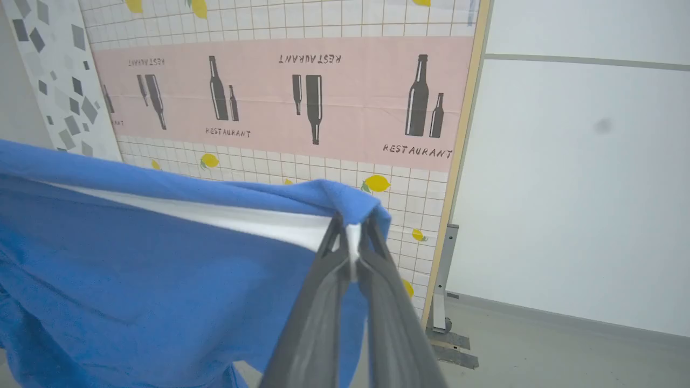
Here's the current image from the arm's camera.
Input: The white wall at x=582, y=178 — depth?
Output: 738mm
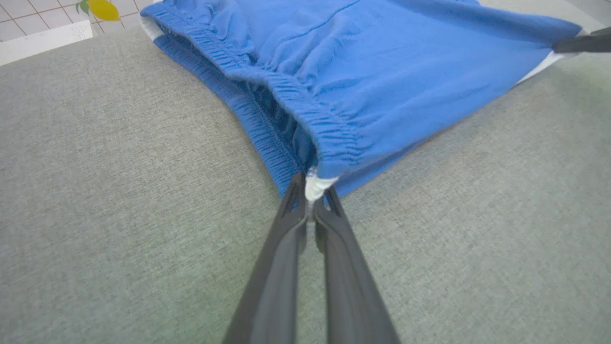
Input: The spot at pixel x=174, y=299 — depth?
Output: 106mm
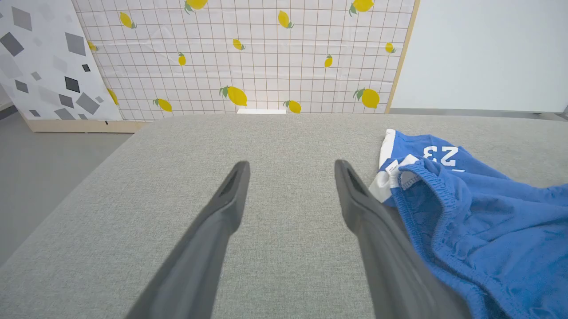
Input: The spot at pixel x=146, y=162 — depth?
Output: 330mm
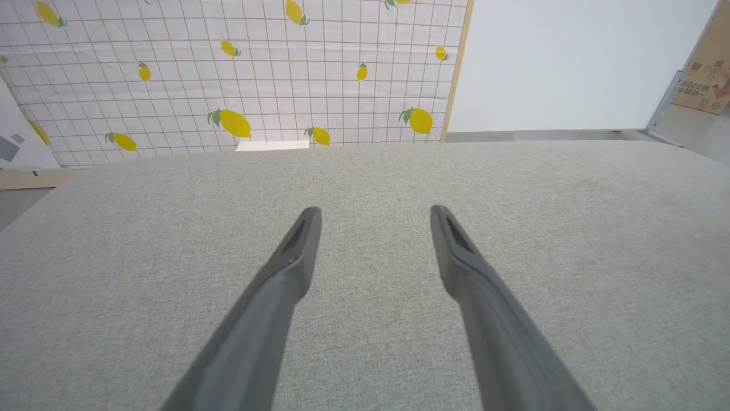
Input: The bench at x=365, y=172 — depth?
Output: 342mm
